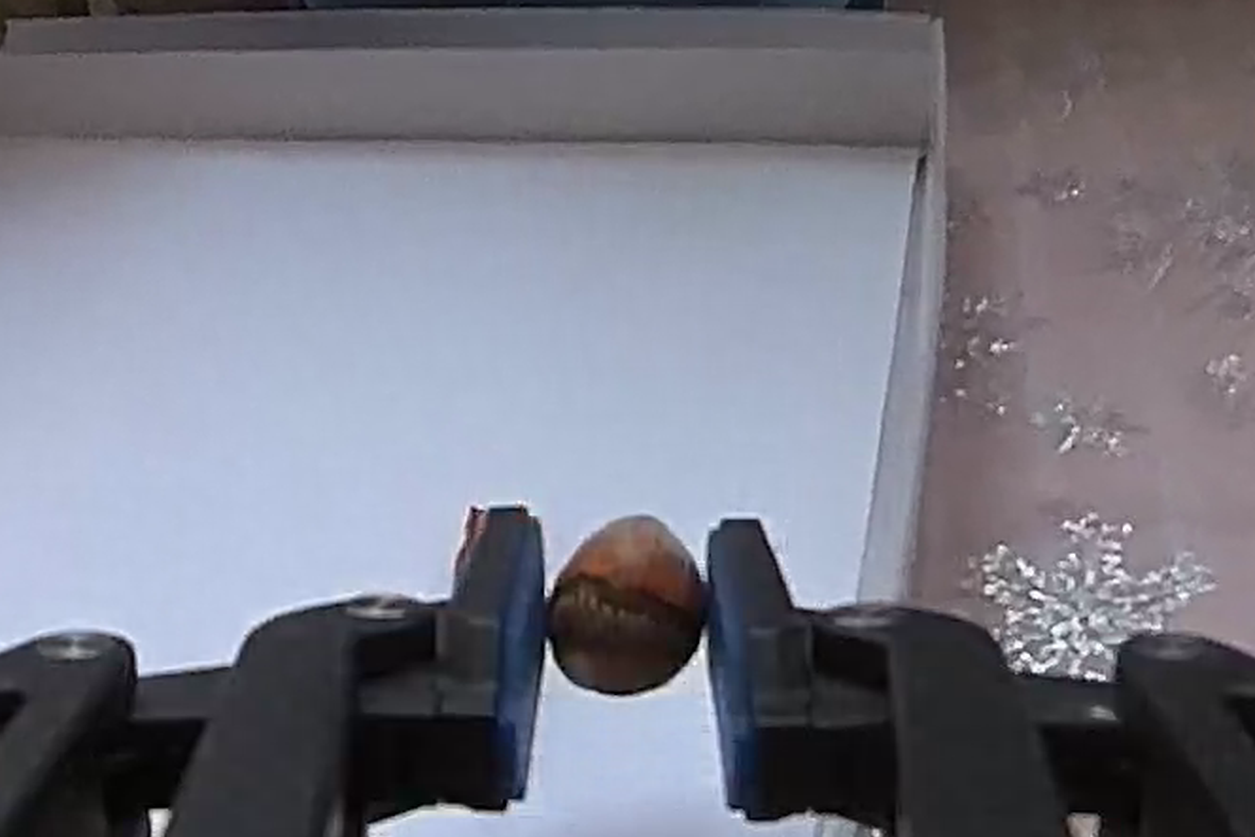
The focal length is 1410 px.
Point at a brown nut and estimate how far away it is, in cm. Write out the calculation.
Pixel: (630, 603)
Edge pixels: (626, 518), (626, 696)
Apparent size = 696 − 518 = 178 px
True size ≈ 1.7 cm
Depth = focal length × true size ÷ apparent size = 1410 × 1.7 ÷ 178 = 13.5 cm
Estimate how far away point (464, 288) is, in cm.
29.2
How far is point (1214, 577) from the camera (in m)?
0.205
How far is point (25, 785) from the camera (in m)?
0.067
